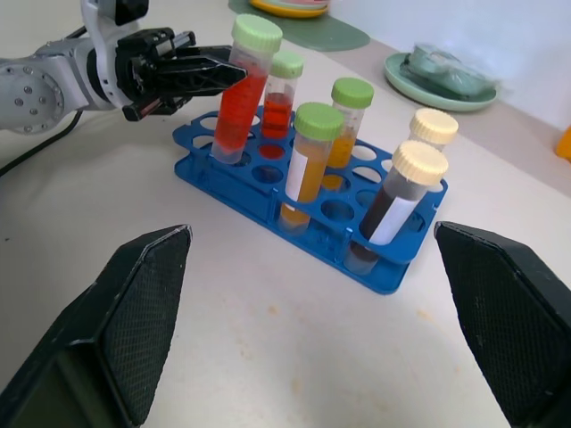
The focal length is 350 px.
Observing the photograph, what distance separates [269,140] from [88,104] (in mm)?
163

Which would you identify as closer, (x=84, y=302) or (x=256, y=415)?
(x=84, y=302)

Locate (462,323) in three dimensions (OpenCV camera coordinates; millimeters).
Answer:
(44, 27, 86)

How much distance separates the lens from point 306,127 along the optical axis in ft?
0.813

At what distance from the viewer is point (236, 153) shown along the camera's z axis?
1.032 feet

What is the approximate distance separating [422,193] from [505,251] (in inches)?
6.87

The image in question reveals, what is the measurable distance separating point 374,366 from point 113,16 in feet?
1.027

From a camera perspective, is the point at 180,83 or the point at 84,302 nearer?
the point at 84,302

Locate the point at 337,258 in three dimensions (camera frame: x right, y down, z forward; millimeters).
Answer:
(46, 39, 299)

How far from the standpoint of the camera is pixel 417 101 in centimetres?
55.8

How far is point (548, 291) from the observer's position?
2.49 inches

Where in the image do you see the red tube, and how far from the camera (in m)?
(242, 89), 0.271 m

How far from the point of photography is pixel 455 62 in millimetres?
545

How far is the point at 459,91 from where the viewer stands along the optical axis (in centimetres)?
55.2

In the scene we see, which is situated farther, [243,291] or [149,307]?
[243,291]

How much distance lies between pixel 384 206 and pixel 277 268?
10.1cm

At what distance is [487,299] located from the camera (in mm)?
76

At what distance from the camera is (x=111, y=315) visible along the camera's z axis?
5.9 centimetres
